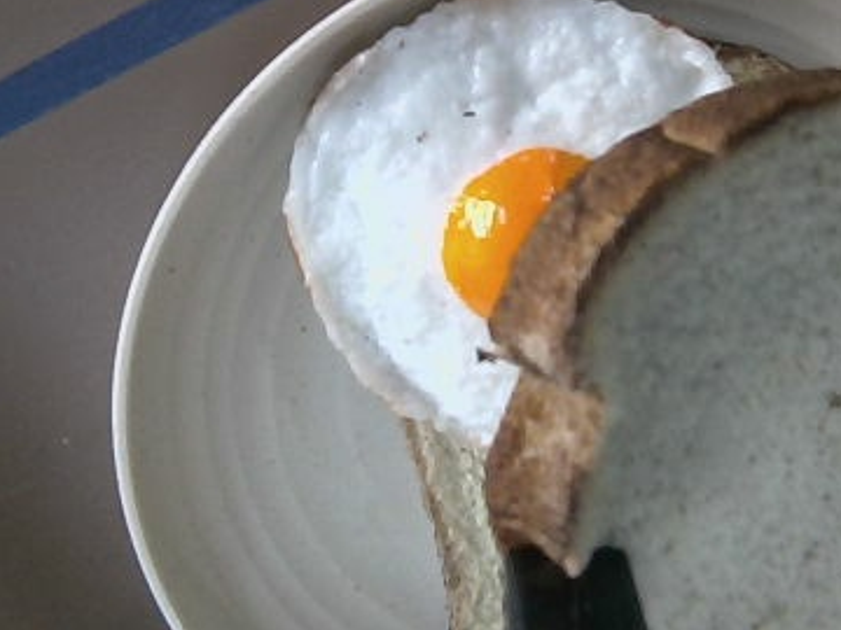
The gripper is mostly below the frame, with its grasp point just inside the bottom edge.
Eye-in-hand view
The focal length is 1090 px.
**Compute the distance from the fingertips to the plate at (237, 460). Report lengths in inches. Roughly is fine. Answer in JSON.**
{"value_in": 4}

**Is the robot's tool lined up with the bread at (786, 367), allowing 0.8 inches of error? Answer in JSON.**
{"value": false}

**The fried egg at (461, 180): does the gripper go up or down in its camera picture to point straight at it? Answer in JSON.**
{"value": "up"}

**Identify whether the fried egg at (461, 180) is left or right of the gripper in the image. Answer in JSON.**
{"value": "left"}

